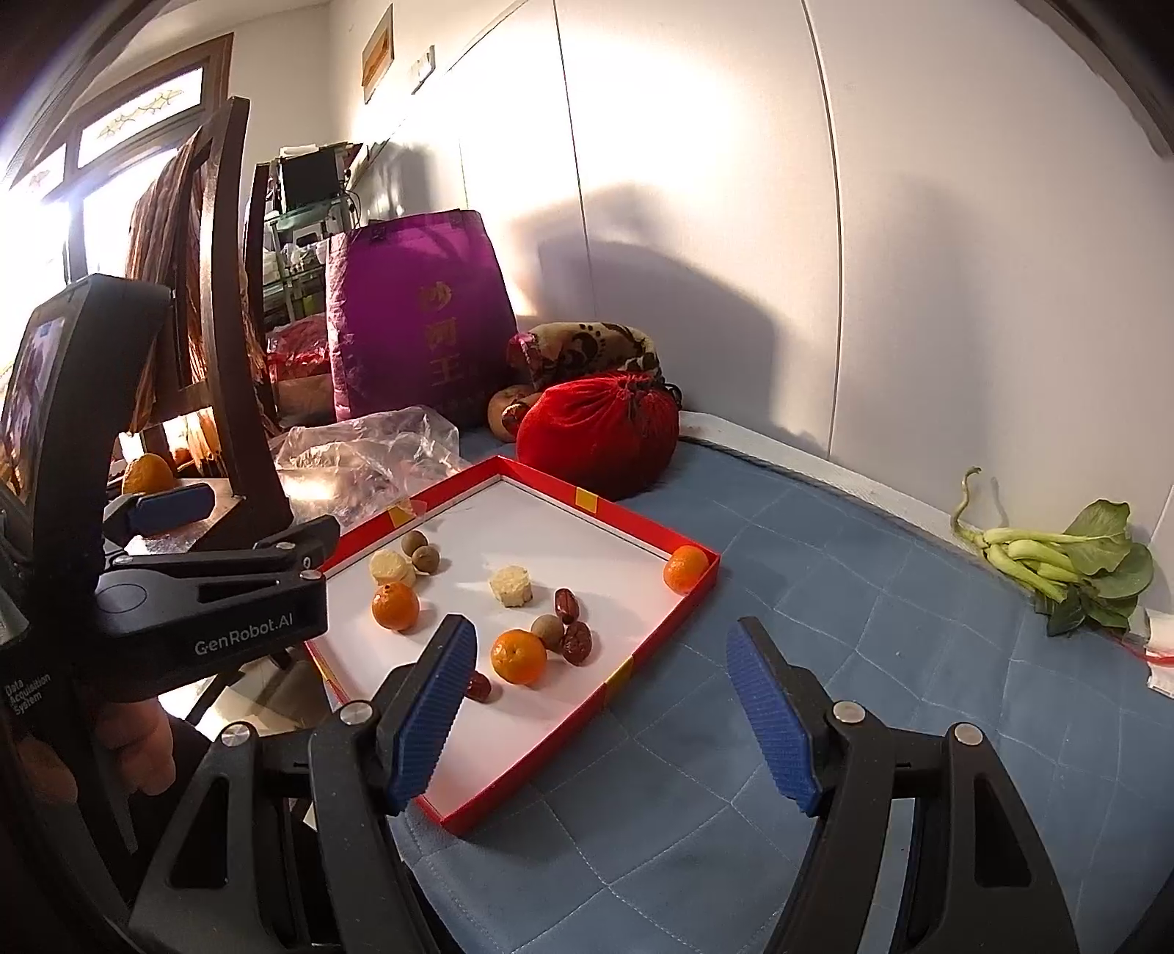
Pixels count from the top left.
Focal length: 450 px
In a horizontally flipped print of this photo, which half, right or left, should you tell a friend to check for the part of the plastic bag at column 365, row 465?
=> right
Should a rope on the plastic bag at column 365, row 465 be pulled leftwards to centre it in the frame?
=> no
